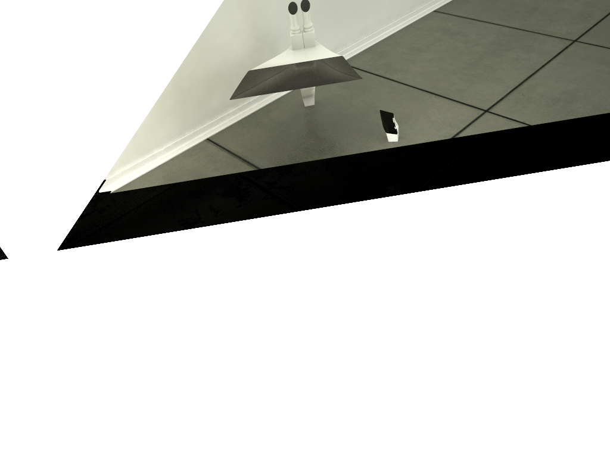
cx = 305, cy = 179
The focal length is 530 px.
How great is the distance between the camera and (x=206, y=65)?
1581 millimetres

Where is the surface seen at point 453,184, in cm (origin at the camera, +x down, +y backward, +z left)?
(2, -149, -42)

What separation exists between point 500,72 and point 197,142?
3.37 feet

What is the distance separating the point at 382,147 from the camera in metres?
1.50

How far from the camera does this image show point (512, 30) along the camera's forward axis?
6.58 ft

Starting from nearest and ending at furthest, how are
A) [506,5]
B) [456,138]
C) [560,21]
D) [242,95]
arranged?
[242,95] → [456,138] → [560,21] → [506,5]

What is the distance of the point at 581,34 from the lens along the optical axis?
1.91 m

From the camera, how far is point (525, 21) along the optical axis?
6.75ft

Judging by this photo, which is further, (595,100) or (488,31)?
(488,31)

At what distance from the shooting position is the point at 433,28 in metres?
2.10

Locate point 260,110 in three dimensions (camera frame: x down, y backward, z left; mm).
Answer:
(-226, -1748, 148)

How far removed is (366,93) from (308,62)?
0.83 ft

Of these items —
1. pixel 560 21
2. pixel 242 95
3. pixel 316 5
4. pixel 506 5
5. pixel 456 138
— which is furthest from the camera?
pixel 506 5

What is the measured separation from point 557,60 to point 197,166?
4.09ft

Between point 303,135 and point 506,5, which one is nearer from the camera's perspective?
point 303,135

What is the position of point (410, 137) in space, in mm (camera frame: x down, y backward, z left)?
(-121, -1526, -305)

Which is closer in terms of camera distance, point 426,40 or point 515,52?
point 515,52

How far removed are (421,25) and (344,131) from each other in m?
0.81

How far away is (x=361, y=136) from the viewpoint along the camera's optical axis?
1.56m

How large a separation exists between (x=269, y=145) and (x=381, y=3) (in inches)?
33.1

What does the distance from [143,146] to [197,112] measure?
0.65 feet

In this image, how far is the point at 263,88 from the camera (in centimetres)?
154

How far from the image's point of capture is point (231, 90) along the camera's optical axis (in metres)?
1.68
